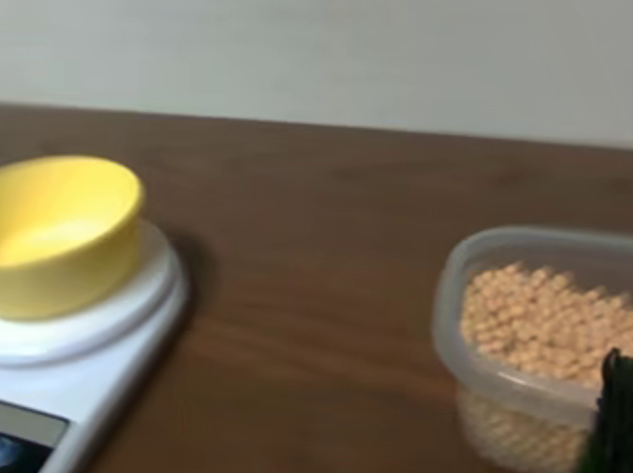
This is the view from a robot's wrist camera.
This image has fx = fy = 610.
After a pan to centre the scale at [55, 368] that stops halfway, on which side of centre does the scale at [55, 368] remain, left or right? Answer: left
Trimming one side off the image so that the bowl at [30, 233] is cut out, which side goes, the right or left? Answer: left
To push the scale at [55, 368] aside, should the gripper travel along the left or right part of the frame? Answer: left
